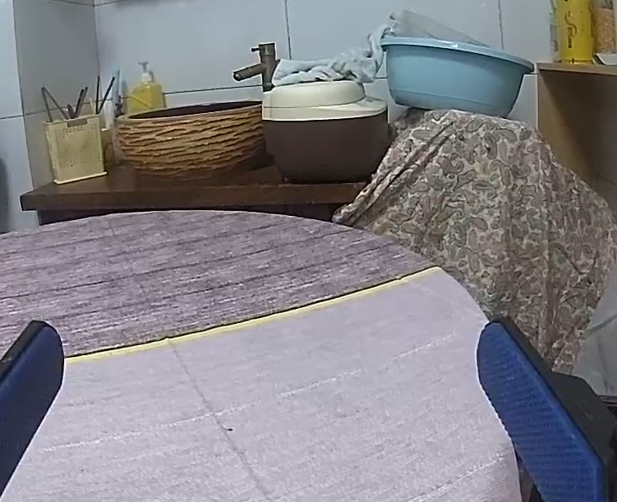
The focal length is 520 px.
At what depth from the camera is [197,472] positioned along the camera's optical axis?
0.293m

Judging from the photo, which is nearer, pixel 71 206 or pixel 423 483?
pixel 423 483

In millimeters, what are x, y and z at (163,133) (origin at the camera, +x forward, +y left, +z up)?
(1026, 301, 240)

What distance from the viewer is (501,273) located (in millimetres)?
966

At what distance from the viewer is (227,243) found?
0.676 m

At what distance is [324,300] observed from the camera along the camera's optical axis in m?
0.510

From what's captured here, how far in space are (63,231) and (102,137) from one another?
0.555 metres

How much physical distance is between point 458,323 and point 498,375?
1.161ft

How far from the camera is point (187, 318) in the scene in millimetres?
485

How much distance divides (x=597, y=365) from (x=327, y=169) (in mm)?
620

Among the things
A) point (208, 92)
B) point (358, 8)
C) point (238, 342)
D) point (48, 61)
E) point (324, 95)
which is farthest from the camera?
point (208, 92)

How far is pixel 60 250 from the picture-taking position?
2.201 feet

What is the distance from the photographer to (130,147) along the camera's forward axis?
1069 mm

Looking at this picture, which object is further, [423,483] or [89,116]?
[89,116]

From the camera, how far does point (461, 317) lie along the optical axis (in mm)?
456

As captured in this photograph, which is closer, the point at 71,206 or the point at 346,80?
the point at 346,80

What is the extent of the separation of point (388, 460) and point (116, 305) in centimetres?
33.4

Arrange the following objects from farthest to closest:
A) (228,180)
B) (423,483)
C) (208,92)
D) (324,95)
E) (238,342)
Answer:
(208,92) → (228,180) → (324,95) → (238,342) → (423,483)

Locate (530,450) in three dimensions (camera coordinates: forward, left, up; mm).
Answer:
(90, -44, -40)

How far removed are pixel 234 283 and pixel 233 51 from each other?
99.7cm

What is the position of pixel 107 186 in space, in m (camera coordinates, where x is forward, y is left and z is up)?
(1.111, 0.456, 0.138)

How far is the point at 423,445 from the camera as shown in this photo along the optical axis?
1.006 feet

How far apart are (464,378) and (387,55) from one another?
85.1 centimetres
